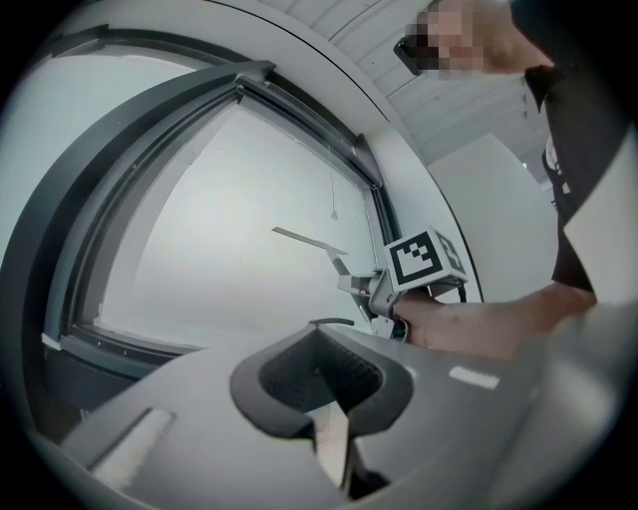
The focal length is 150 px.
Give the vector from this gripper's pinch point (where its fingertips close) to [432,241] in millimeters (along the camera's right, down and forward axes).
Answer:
(115, -69, 32)

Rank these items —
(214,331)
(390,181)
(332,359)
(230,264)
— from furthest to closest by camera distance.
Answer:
(390,181)
(230,264)
(214,331)
(332,359)

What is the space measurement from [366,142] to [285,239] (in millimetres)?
1102

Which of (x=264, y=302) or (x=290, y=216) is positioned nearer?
(x=264, y=302)

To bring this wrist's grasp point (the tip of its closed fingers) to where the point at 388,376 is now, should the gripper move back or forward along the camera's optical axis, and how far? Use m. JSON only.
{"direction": "back", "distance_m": 0.061}

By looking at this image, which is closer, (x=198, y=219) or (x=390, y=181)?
(x=198, y=219)

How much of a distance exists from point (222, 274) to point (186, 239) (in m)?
0.086

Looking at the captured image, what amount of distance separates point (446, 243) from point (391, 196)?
69.4cm

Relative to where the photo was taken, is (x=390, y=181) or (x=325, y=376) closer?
(x=325, y=376)

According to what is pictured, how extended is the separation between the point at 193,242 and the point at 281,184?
0.908ft

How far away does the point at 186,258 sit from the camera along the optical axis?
19.7 centimetres

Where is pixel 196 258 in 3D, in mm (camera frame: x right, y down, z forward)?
(-202, 5, 208)

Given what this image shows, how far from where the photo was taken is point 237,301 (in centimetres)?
23.3

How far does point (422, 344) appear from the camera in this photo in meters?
0.151

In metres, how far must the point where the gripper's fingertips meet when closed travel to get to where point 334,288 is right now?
0.293

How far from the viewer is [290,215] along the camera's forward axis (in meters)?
0.379

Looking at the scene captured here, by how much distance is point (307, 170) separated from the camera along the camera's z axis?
503 millimetres

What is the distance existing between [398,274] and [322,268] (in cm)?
24.9

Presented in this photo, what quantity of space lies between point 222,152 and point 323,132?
39.5 centimetres

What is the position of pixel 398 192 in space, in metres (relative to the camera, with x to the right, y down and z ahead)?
(0.410, -0.328, 0.698)

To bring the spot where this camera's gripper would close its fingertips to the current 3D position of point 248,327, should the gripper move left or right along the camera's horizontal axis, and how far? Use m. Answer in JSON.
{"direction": "left", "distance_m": 0.129}

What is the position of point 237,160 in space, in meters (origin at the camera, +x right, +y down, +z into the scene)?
(-0.207, -0.241, 0.317)

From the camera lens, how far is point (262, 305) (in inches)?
10.23

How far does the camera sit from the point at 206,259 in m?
0.218

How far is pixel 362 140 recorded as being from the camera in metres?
0.977

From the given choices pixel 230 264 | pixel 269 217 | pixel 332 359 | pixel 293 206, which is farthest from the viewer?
pixel 293 206

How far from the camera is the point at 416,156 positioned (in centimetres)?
64.0
